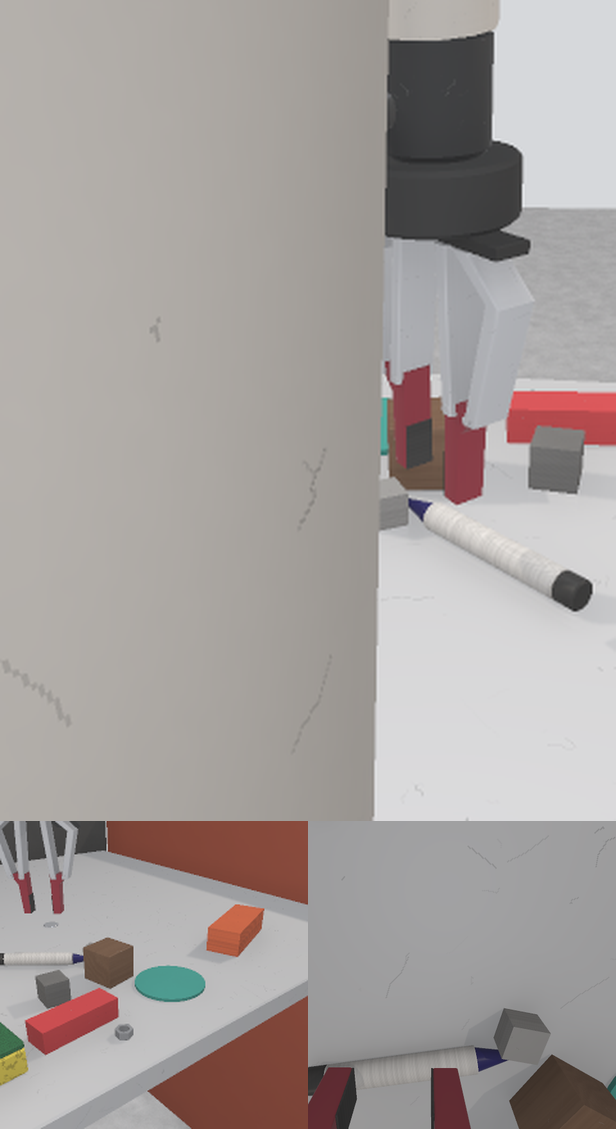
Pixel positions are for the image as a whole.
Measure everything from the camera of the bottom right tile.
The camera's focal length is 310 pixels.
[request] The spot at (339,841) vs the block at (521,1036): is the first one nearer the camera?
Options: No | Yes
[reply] Yes
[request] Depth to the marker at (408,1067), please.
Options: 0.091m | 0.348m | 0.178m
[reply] 0.178m
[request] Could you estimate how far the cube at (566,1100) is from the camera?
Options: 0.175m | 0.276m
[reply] 0.175m
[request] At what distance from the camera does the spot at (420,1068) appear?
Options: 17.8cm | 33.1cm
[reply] 17.8cm
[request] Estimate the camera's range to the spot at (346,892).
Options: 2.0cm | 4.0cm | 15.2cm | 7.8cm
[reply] 15.2cm
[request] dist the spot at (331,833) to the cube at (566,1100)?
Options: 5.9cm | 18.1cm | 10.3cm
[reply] 18.1cm
